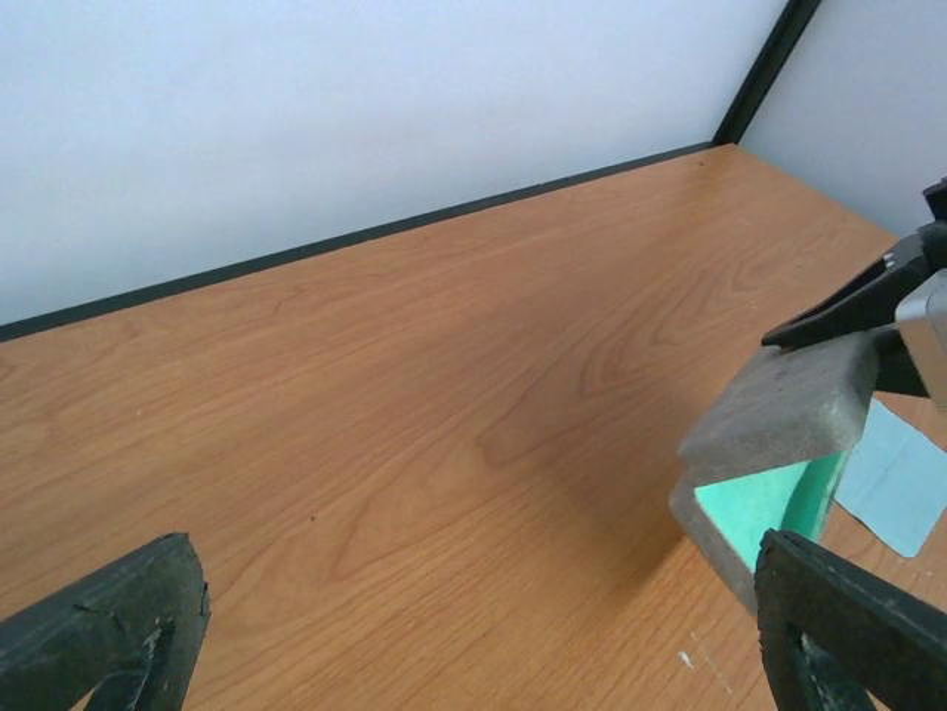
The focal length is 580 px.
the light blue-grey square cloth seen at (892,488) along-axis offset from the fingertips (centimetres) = 25
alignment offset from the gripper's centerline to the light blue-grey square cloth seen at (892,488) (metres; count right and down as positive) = 0.29, 0.18
